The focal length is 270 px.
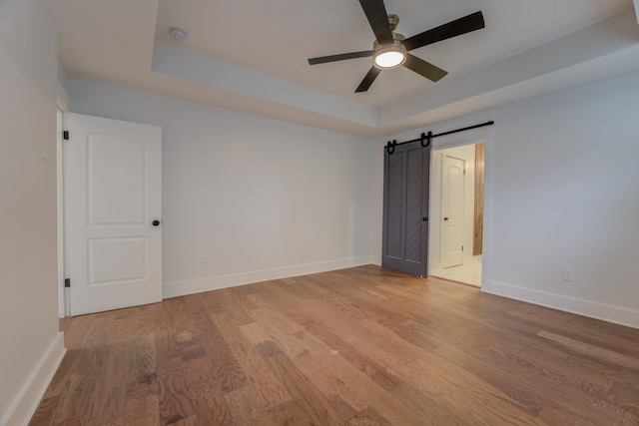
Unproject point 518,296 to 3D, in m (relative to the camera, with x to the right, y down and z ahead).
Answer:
(2.40, 1.01, 3.24)

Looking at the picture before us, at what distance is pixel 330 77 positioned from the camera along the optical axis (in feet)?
10.6

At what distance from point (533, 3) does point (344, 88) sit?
1973mm

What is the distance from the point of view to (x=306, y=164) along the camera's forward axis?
14.1ft

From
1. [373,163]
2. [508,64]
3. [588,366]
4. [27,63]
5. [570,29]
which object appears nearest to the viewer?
[27,63]

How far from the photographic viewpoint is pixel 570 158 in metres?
2.88

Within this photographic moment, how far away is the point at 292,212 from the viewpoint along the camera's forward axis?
4.21 meters

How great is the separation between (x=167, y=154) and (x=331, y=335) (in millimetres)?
2774

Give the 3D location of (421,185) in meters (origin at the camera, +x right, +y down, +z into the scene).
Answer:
(1.63, -0.45, 4.27)

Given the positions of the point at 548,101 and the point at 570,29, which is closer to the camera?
the point at 570,29

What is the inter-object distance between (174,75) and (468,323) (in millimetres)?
3780

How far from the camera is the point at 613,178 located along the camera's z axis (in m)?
2.63

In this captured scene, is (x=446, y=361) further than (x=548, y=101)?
No

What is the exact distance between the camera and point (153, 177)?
298cm

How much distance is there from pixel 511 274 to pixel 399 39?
3.01 meters

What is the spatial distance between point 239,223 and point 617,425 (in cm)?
368

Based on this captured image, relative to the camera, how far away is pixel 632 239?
2.56 m

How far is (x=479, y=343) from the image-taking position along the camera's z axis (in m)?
2.20

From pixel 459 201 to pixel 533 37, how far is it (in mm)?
2901

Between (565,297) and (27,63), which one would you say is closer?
(27,63)

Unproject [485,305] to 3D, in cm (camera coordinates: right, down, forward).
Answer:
(189, 105, 304)

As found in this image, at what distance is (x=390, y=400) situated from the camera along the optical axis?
5.09 ft

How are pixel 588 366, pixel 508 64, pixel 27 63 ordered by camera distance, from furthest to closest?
pixel 508 64 > pixel 588 366 > pixel 27 63
